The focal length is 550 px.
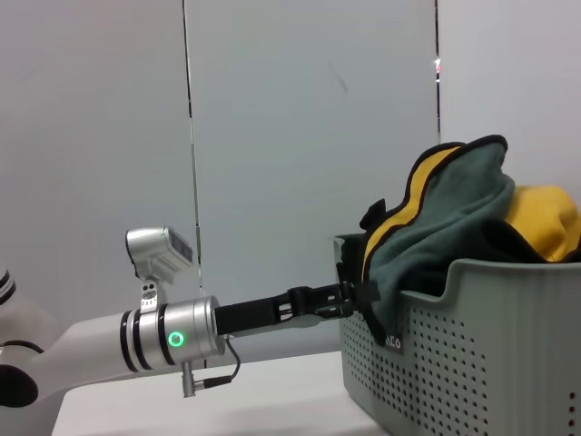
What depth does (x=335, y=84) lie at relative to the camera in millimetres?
822

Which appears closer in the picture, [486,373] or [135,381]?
[486,373]

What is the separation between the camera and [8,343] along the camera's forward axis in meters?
0.448

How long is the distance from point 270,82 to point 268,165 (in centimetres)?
11.9

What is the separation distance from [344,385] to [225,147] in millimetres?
362

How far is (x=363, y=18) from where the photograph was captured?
2.691 ft

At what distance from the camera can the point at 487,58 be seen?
76.3cm

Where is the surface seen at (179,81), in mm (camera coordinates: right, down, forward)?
(-160, -188, 751)

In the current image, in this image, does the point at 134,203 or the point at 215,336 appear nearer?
the point at 215,336

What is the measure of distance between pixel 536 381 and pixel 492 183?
0.178m

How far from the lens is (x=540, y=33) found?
0.668 m

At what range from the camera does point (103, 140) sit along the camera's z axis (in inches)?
28.81

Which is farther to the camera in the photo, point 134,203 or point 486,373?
point 134,203

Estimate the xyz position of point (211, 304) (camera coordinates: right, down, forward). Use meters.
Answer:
(-0.074, 0.075, 0.482)

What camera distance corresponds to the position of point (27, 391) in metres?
0.456

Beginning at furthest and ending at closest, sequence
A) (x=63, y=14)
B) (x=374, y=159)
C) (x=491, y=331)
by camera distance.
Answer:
(x=374, y=159), (x=63, y=14), (x=491, y=331)

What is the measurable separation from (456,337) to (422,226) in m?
0.108

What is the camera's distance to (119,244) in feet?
2.518

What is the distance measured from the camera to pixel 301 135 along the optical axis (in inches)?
32.18

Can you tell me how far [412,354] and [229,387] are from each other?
12.26 inches

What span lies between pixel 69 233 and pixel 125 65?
0.236 metres

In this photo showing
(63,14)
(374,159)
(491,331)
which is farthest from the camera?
(374,159)

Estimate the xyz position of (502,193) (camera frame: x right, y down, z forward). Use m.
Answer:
(0.183, -0.023, 0.492)
